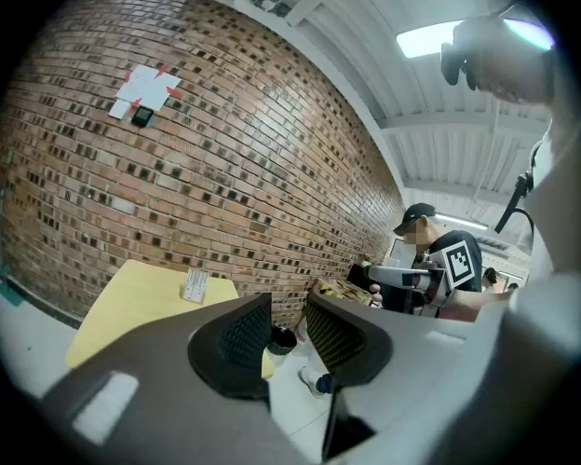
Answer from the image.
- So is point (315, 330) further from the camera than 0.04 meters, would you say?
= Yes
